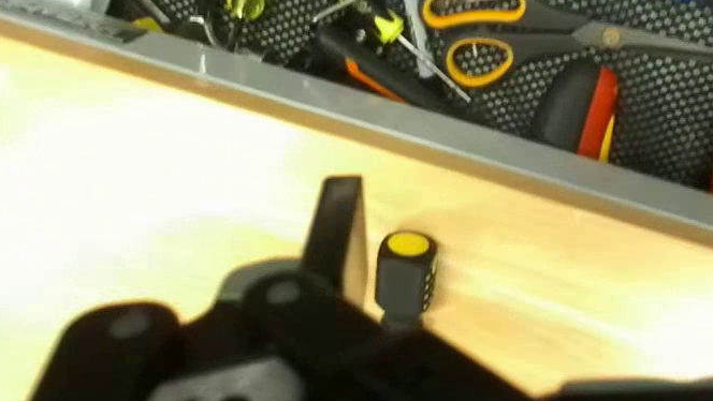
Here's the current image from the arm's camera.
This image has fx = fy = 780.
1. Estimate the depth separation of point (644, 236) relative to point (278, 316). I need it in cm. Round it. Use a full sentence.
The distance from the camera to point (644, 236) exceeds that to point (278, 316) by 28 centimetres.
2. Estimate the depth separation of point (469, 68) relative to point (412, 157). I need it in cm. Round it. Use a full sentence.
The distance from the camera to point (469, 68) exceeds that to point (412, 157) by 9 centimetres.
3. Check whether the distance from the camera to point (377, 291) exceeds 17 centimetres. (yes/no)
Yes.
